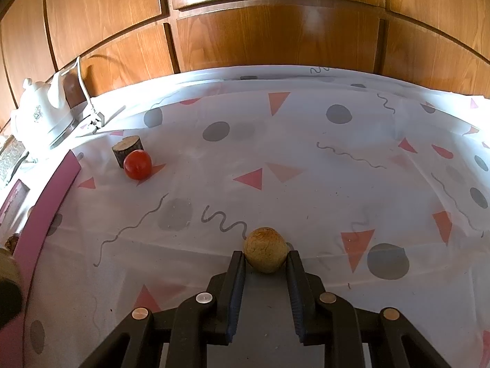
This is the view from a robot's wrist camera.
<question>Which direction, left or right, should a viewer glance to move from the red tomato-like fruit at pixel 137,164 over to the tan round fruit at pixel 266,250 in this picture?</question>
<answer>right</answer>
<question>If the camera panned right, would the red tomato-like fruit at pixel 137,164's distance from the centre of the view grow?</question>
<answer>yes</answer>
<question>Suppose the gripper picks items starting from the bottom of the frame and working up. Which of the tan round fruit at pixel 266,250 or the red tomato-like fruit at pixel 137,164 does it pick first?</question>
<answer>the tan round fruit</answer>
